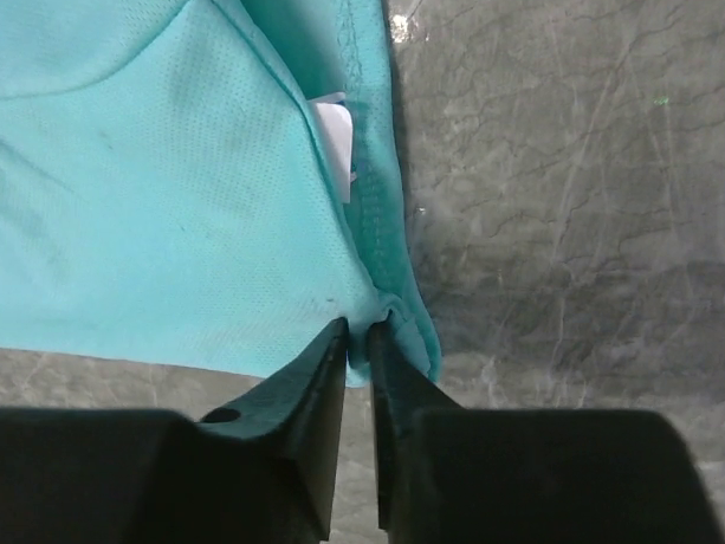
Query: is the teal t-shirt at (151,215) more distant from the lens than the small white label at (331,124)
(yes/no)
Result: yes
